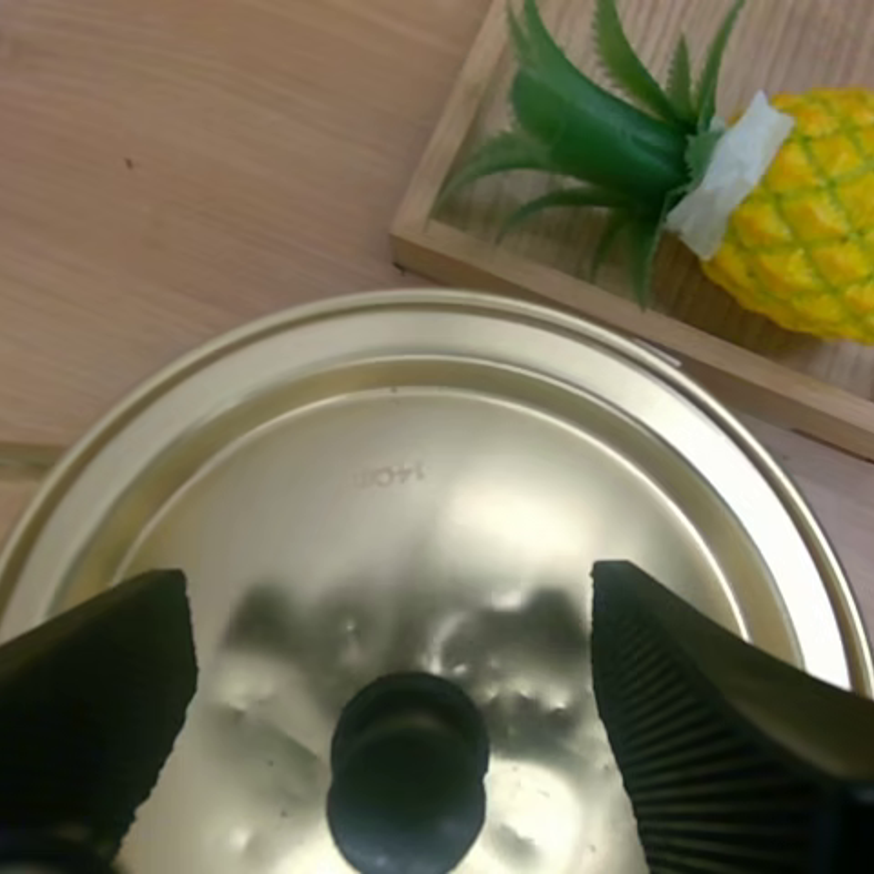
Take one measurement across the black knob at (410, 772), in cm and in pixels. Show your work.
Actual size ≈ 2.4 cm
Edges: (332, 772), (487, 772)
Apparent size = 487 - 332 = 155 px
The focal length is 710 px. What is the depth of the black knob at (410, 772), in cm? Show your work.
Distance from the camera = focal length · actual size / apparent size = 710 · 2.4 / 155 = 11.0 cm
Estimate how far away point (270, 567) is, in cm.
13.6
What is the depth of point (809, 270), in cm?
16.4
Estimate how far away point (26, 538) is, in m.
0.130
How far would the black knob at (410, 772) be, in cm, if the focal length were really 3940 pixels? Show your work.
Distance from the camera = focal length · actual size / apparent size = 3940 · 2.4 / 155 = 61.0 cm
